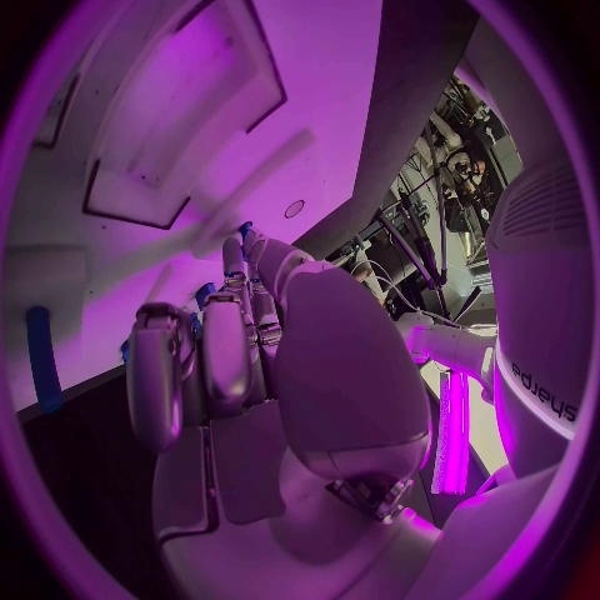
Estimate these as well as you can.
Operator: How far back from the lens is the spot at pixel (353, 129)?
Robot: About 102 mm from the camera.
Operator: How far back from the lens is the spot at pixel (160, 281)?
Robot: About 116 mm from the camera.
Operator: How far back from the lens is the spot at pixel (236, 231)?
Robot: About 128 mm from the camera.
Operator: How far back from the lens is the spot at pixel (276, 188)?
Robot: About 112 mm from the camera.
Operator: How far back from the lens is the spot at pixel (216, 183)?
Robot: About 82 mm from the camera.
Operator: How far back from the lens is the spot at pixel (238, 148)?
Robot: About 71 mm from the camera.
